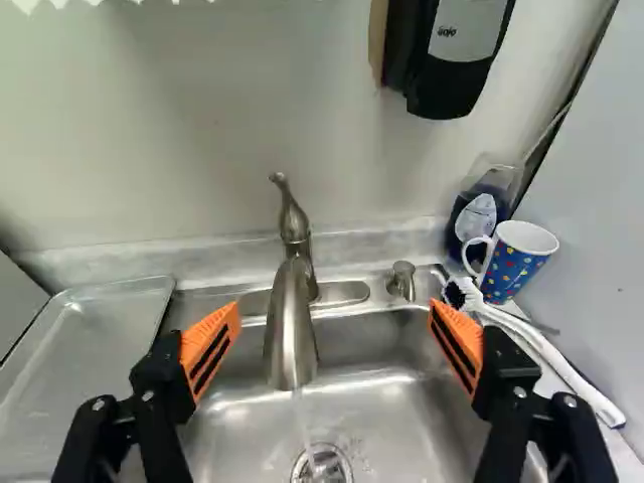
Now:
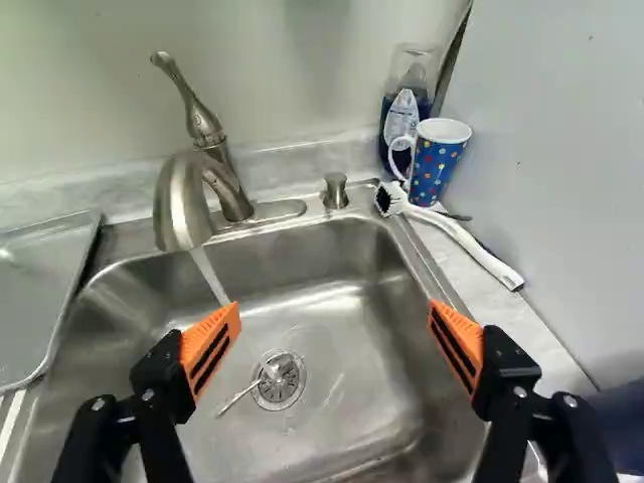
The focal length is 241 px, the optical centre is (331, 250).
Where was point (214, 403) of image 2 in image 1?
out of view
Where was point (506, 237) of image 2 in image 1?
[603, 363]
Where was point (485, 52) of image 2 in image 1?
[577, 171]
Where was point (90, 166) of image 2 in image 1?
[175, 237]
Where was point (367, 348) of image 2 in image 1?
[425, 457]
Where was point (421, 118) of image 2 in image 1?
[498, 219]
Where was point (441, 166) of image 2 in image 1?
[523, 272]
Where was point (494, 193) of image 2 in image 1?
[588, 311]
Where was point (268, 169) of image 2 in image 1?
[334, 249]
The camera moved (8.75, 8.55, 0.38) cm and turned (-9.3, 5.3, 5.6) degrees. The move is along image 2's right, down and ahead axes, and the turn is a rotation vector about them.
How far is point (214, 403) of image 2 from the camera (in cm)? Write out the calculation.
Same point in image 1: out of view, so can't triangulate
Depth by eye: about 46.4 cm
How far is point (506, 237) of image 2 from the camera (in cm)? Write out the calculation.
Same point in image 1: (603, 363)
Lens distortion: too large to triangulate
Depth by eye: about 37.4 cm
